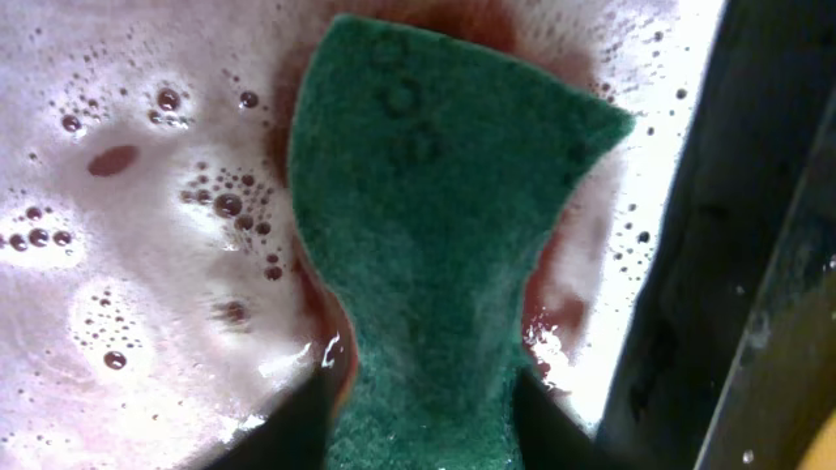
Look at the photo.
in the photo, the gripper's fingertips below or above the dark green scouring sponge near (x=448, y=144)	below
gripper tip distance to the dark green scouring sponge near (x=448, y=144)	5 centimeters
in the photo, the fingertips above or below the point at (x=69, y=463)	above
